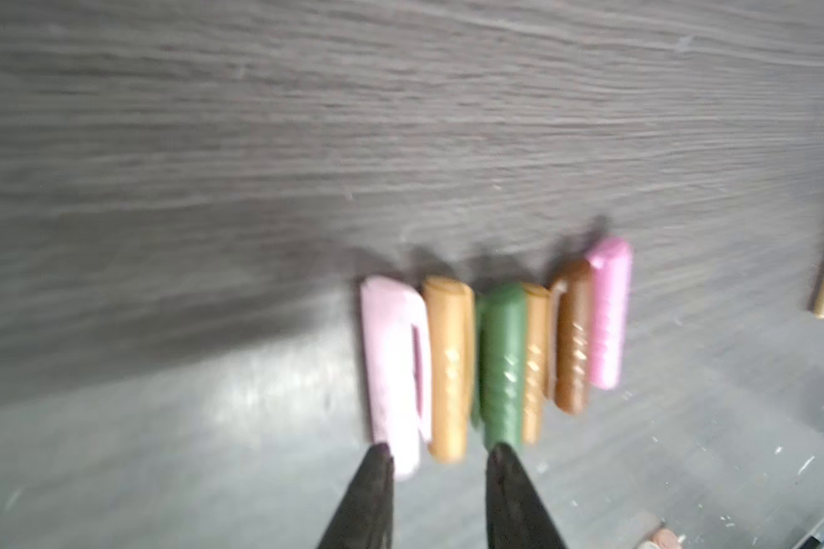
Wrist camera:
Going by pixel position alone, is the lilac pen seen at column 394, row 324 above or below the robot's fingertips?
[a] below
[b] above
[b] above
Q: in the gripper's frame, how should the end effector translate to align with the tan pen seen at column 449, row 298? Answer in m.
0.005 metres to the right, then 0.019 metres up
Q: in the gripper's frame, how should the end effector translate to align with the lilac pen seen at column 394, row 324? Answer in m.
0.010 metres to the left, then 0.018 metres up
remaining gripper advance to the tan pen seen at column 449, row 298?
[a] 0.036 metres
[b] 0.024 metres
[a] 0.036 metres
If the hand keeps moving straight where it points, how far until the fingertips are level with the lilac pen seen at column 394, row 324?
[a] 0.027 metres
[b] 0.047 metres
[a] 0.027 metres
